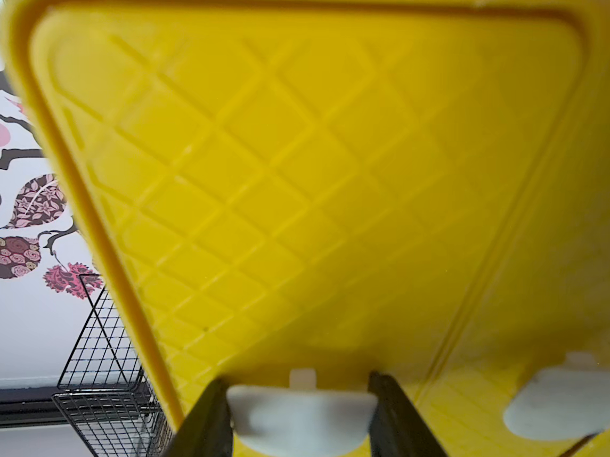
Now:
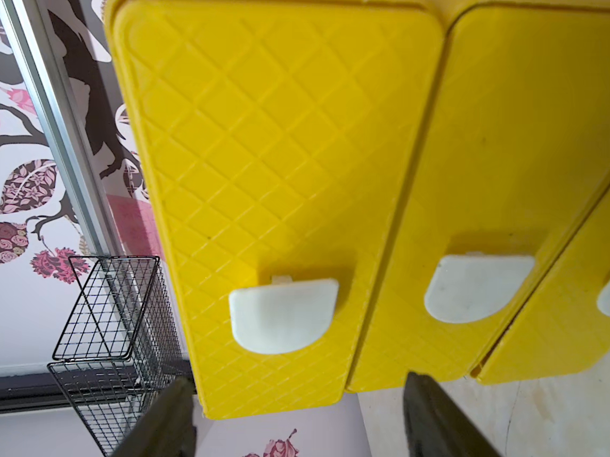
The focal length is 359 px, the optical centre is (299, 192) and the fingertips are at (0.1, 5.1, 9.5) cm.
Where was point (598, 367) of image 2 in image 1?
out of view
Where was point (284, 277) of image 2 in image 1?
[307, 373]
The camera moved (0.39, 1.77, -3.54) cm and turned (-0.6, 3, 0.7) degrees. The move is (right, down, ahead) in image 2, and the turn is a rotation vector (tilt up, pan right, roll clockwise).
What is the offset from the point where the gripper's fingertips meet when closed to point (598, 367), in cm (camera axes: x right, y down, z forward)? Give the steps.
Same point in image 1: out of view, so can't triangulate
Depth ≈ 20.8 cm
Right of the camera ≈ 17.4 cm
Down from the camera ≈ 9.5 cm
From the fingertips = (right, down, depth) − fingertips = (17.4, 9.5, 20.8) − (0.1, 5.1, 9.5) = (17.3, 4.4, 11.3) cm
Between the fingers? no
